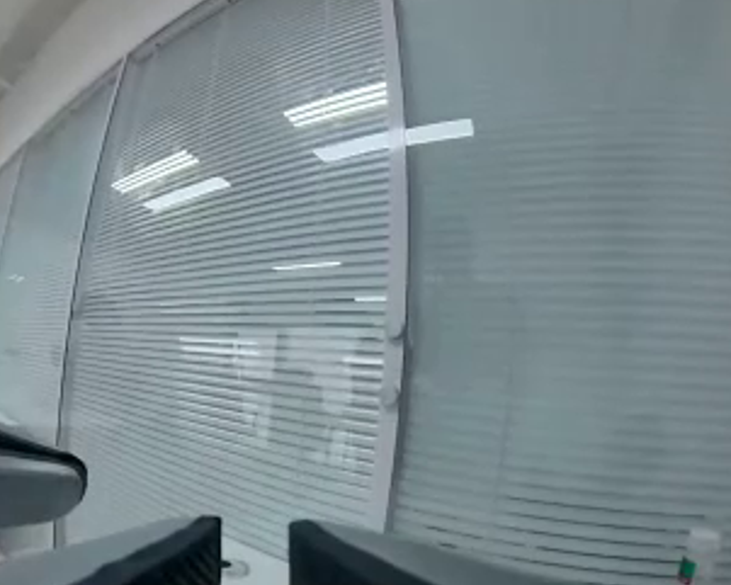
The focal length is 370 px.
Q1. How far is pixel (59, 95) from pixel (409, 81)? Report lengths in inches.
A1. 80.8 inches

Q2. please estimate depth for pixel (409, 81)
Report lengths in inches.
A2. 29.8 inches

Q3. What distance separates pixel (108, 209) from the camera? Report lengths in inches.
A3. 40.8 inches

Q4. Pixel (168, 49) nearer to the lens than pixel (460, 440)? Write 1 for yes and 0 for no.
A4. 0

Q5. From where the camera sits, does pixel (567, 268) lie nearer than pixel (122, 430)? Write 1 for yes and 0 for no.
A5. 1

